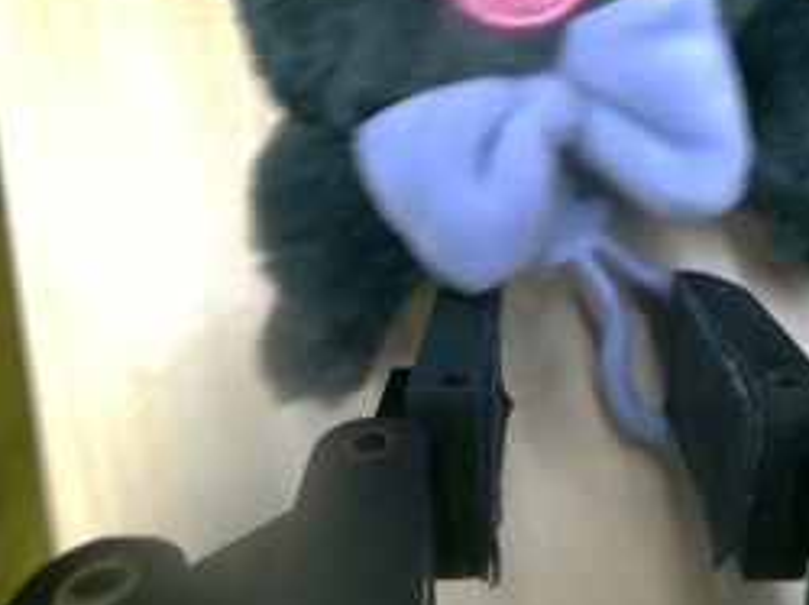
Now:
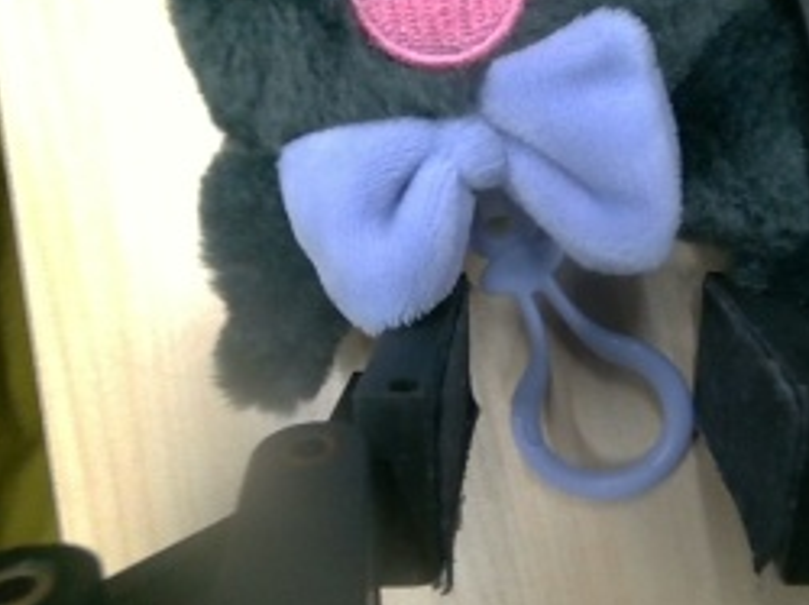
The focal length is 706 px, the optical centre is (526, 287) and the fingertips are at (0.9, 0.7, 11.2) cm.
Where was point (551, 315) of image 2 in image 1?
[617, 274]
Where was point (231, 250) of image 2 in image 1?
[289, 229]
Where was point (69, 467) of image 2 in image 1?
[71, 497]
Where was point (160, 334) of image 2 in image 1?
[177, 345]
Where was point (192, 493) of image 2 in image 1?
[217, 505]
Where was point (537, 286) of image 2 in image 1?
[598, 249]
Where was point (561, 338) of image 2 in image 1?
[629, 294]
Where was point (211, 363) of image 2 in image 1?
[254, 356]
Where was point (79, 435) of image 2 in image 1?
[83, 461]
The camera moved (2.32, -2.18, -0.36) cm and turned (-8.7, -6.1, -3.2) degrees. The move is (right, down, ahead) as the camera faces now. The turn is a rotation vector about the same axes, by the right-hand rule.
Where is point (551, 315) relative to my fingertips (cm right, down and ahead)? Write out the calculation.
Match in image 1: (617, 274)
Lens distortion: small
With the camera's turn undone = (617, 274) rotated by (8.7, 6.1, 3.2) degrees = (700, 172)
Disparity in x = 700 - 551 = 149 px
Pixels from centre = 700 - 526 = 174 px
Depth = (focal length * move right - pixels from centre * move ahead) / disparity = (706 * 2.32 - 174 * (-0.36)) / 149 = (1637.92 - (-62.64)) / 149 = 1700.56 / 149 = 11.4 cm
Right of the camera = (x - centre x) * depth / focal length = (551 - 526) * 11.4 / 706 = 0.4 cm
Down from the camera = (y - centre y) * depth / focal length = (315 - 287) * 11.4 / 706 = 0.5 cm
From the fingertips = (right, down, depth) - fingertips = (0.4, 0.5, 11.4) - (0.9, 0.7, 11.2) = (-0.5, -0.2, 0.2) cm
Would closing now pinch that exact spot? yes
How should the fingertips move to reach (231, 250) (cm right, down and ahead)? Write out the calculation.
Match in image 1: (289, 229)
Lens distortion: small
With the camera's turn undone = (289, 229) rotated by (8.7, 6.1, 3.2) degrees = (372, 111)
Disparity in x = 372 - 231 = 141 px
Pixels from centre = 372 - 526 = -154 px
Depth = (focal length * move right - pixels from centre * move ahead) / disparity = (706 * 2.32 - (-154) * (-0.36)) / 141 = (1637.92 - 55.44) / 141 = 1582.48 / 141 = 11.2 cm
Right of the camera = (x - centre x) * depth / focal length = (231 - 526) * 11.2 / 706 = -4.7 cm
Down from the camera = (y - centre y) * depth / focal length = (250 - 287) * 11.2 / 706 = -0.6 cm
From the fingertips = (right, down, depth) - fingertips = (-4.7, -0.6, 11.2) - (0.9, 0.7, 11.2) = (-5.6, -1.3, 0.0) cm
Would closing now pinch that exact spot? no
